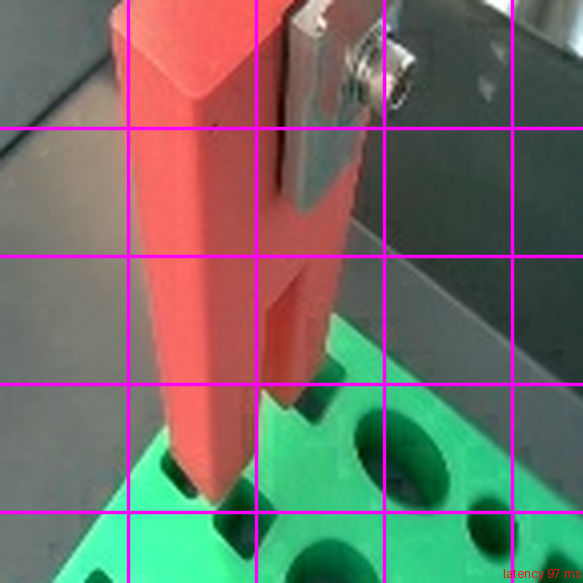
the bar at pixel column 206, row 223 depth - 126 mm
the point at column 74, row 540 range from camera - 378 mm
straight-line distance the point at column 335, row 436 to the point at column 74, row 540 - 167 mm
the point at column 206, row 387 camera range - 168 mm
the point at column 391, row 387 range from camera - 377 mm
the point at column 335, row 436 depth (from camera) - 362 mm
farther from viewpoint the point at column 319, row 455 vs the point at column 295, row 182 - the point at column 319, row 455
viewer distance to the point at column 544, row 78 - 372 mm
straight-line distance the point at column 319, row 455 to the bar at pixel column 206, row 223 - 247 mm
